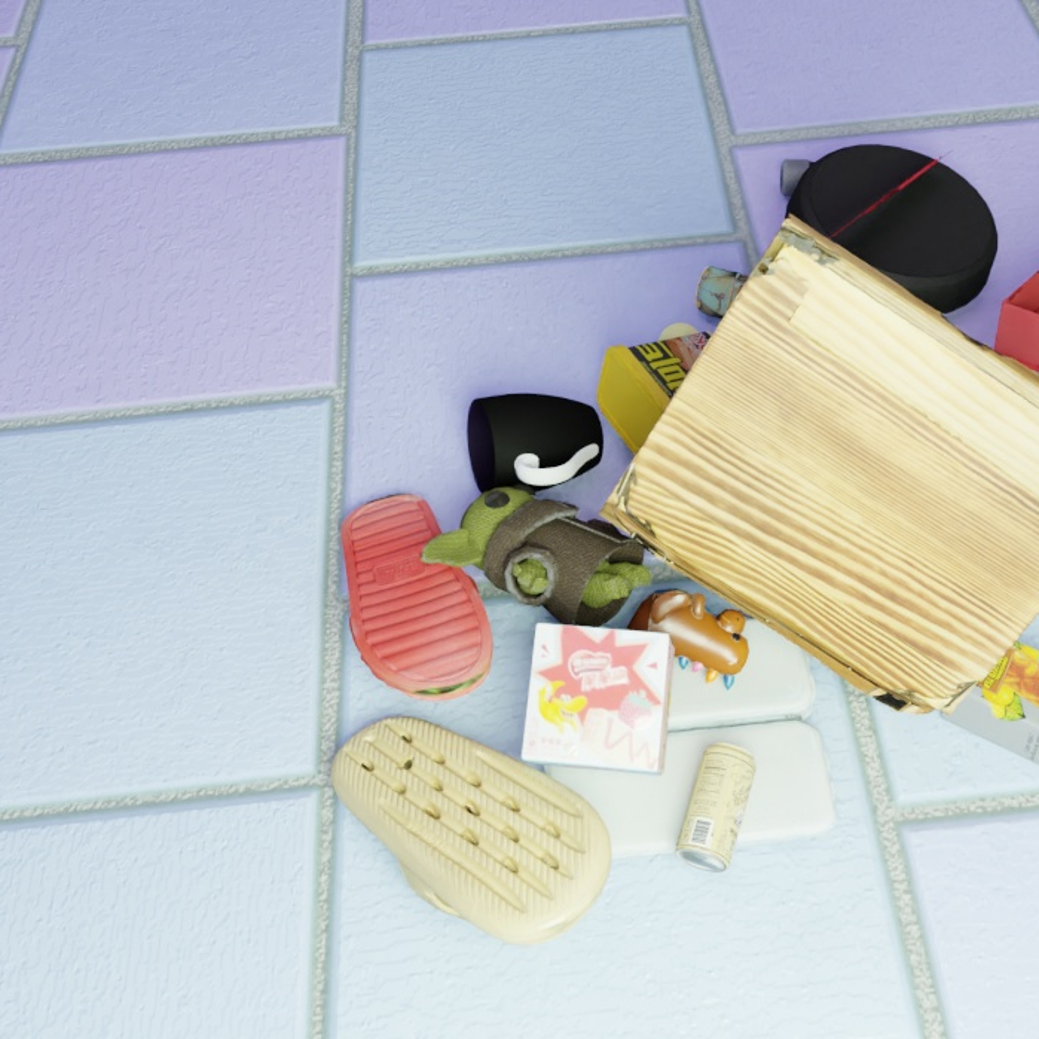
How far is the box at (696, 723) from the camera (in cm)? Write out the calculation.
Endpoints: (547, 773), (816, 728)
Real size: about 19.9 cm
Apparent size = sqrt((816 - 547)^2 + (773 - 728)^2) = 273 px
Focal length: about 1360 px
Distance from the camera = focal length * real size / apparent size = 1360 * 19.9 / 273 = 99.1 cm
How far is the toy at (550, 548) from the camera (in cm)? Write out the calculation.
Endpoints: (469, 507), (647, 584)
Real size: about 14.8 cm
Apparent size = sqrt((647 - 469)^2 + (584 - 507)^2) = 194 px
Distance from the camera = focal length * real size / apparent size = 1360 * 14.8 / 194 = 103.8 cm
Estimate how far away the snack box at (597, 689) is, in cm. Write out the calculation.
Endpoints: (526, 698), (668, 710)
Real size: about 9.8 cm
Apparent size = sqrt((668 - 526)^2 + (710 - 698)^2) = 143 px
Distance from the camera = focal length * real size / apparent size = 1360 * 9.8 / 143 = 93.2 cm
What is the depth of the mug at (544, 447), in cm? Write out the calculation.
Endpoints: (467, 443), (603, 443)
Real size: about 11.3 cm
Apparent size = 603 - 467 = 136 px
Distance from the camera = focal length * real size / apparent size = 1360 * 11.3 / 136 = 113.0 cm
